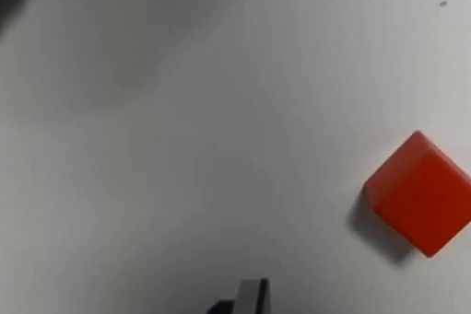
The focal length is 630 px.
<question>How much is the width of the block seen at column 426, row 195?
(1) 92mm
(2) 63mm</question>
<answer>2</answer>
